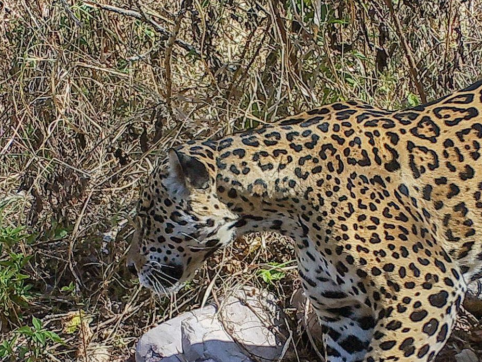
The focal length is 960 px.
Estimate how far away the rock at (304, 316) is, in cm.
557.8
